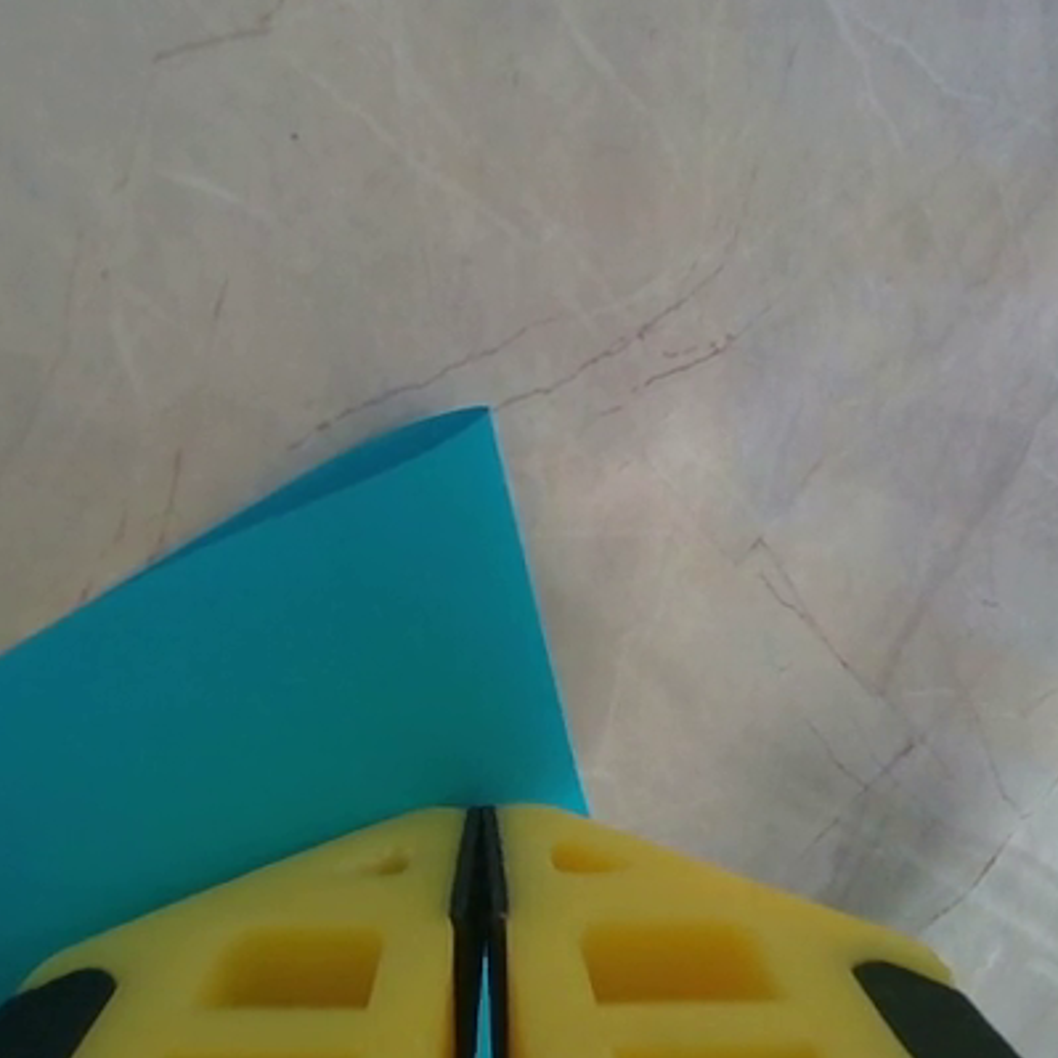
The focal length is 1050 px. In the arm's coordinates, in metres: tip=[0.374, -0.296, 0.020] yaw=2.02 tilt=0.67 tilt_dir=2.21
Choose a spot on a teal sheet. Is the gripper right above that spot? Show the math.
Teal sheet: at (319, 672)
Where the gripper would land: (469, 850)
Gap right in the picture: about -0.016 m
Gap up in the picture: about 0.025 m
Picture right, in the arm's axes = (cos(yaw), sin(yaw)) = (cos(2.02), sin(2.02)) = (-0.434, 0.901)
Picture up, in the arm's axes = (-sin(yaw), cos(yaw)) = (-0.901, -0.434)
Move = gap right * picture right + gap up * picture up = -0.016 * (-0.434, 0.901) + 0.025 * (-0.901, -0.434) = (-0.016, -0.025) m
New position = tip + move = (0.374, -0.296) + (-0.016, -0.025) = (0.358, -0.321) m
Length of the move = sqrt((-0.016)^2 + (-0.025)^2) = 0.030 m
Lined up (within 0.02 m)? 0.030 >= 0.02, so no
